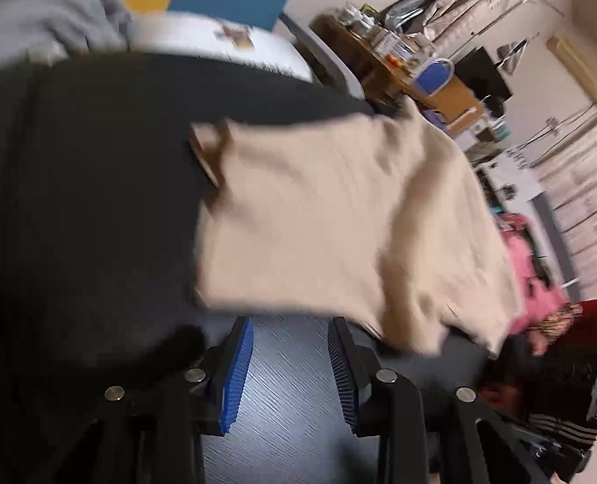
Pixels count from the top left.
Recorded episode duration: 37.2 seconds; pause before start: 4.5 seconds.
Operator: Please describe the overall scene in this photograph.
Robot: A beige cloth lies partly folded on a dark surface, with the two dark fingers of a gripper visible in the foreground. Behind it is a cluttered room that includes a wooden desk covered with assorted items. The view is tilted, and parts of the image are blurred.
Operator: Could you check which is nearer to the camera, the cluttered wooden desk @ (384,61) or point (315,404)?
Robot: Point (315,404).
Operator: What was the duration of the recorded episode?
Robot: 37.2 seconds
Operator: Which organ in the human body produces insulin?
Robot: The pancreas
Operator: What's the z-distance of the point @ (216,40) from the camera (centimeters)? Spell it out.
Robot: Forty-eight centimetres.
Operator: For the log: distance between the dark table @ (73,207) and the point @ (331,225) (centimeters)? Spell it out.
Robot: Twenty-one centimetres.
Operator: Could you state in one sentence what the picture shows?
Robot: The picture shows a robotic or hand-held gripper positioned near a piece of beige fabric in a cluttered indoor space.
Operator: Along the viewing direction, how far away is point (179,132) (centimeters)? Spell it out.
Robot: Twenty-one centimetres.
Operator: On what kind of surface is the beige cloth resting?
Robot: A smooth, dark surface
